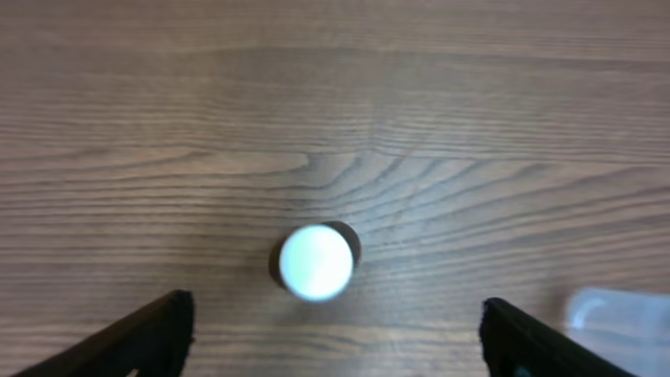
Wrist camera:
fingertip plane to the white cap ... 4.2 centimetres
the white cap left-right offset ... 0.7 centimetres to the left
